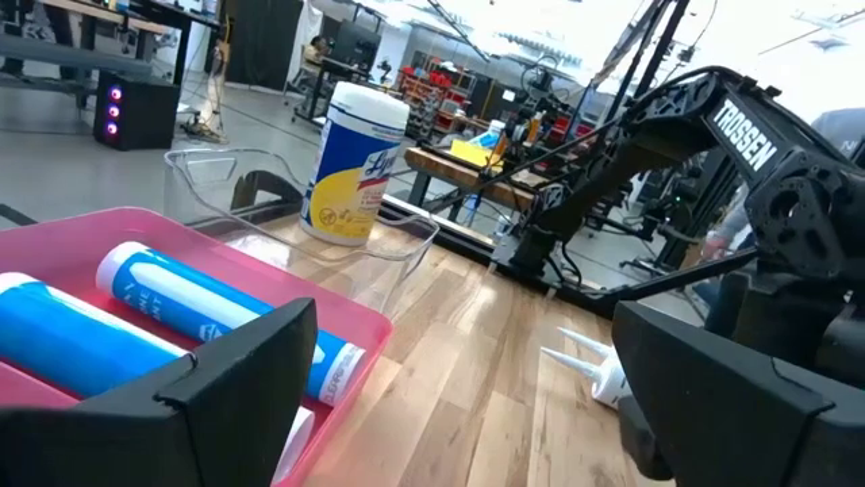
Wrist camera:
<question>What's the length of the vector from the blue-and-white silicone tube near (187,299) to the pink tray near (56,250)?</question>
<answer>Straight line: 9.9 cm.</answer>
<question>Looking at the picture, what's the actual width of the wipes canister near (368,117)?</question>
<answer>10.4 cm, roughly.</answer>
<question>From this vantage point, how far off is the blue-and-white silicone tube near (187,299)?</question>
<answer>The camera is 33.0 cm from the blue-and-white silicone tube near (187,299).</answer>
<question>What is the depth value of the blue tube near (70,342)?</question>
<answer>Its depth is about 25.0 cm.</answer>
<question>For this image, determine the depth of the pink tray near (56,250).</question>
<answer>Estimated at 31.9 cm.</answer>
